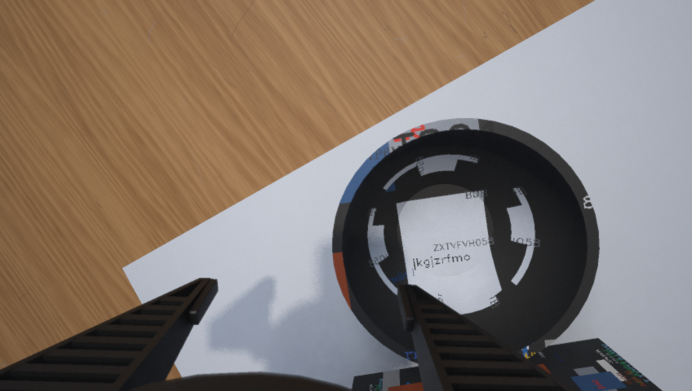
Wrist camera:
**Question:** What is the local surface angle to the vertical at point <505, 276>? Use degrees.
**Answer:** 44 deg

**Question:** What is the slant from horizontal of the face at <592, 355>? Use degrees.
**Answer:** 90 deg

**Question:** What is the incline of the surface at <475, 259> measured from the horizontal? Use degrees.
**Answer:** 1 deg

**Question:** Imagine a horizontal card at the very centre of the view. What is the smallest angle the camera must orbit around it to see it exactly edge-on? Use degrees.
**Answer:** 81 deg

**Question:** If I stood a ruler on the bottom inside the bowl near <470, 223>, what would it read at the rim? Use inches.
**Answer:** 2 inches

